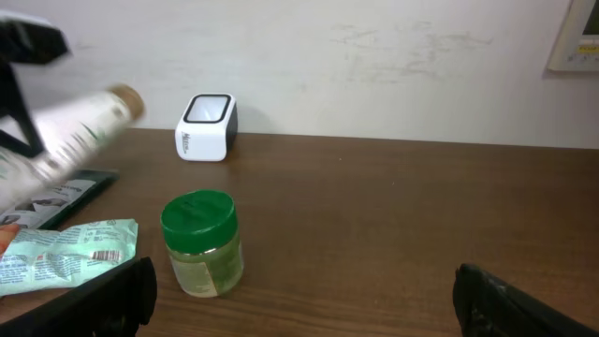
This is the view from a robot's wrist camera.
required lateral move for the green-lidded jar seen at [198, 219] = Left
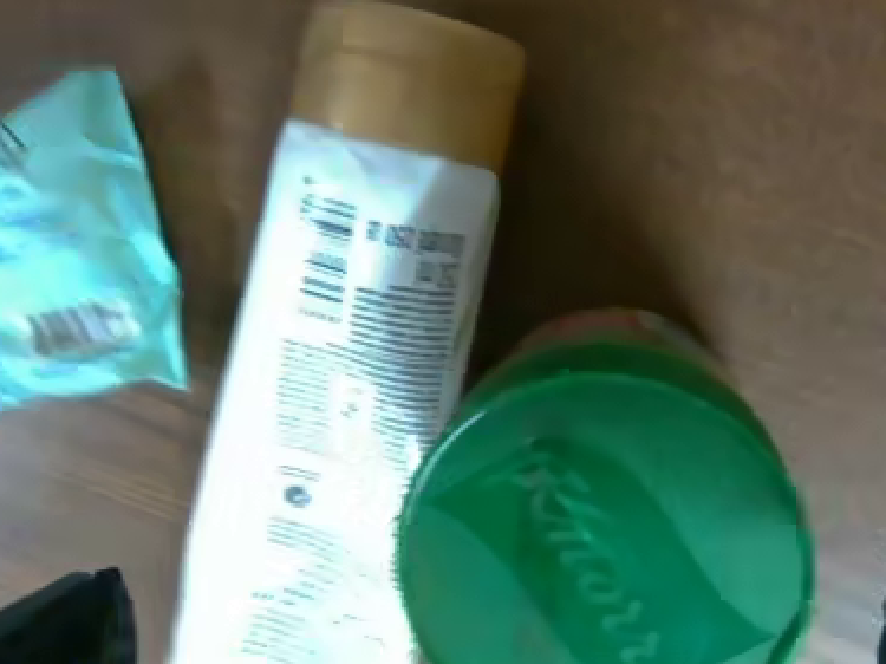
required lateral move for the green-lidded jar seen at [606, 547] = Right
